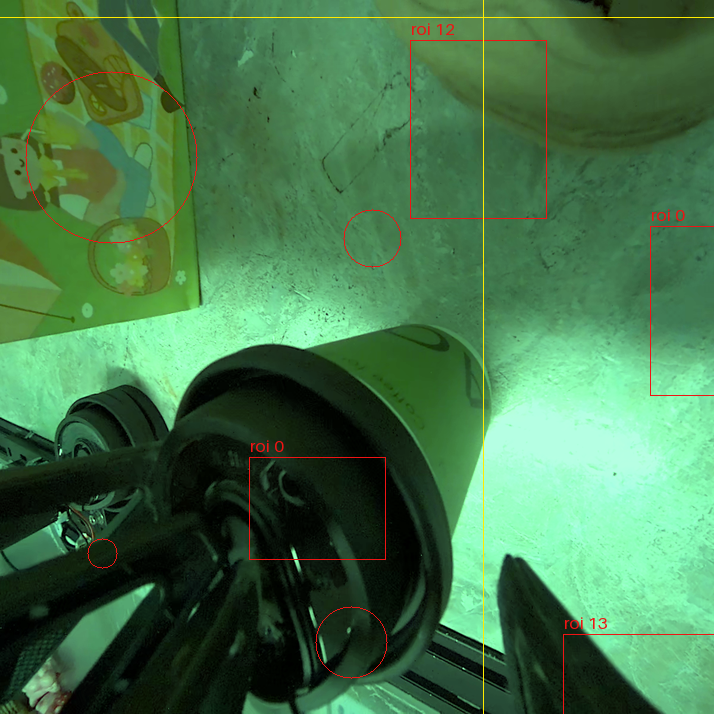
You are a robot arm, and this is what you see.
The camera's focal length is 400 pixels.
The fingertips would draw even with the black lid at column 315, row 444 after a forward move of 1.0 cm.
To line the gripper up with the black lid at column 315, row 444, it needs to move 1.3 cm left.
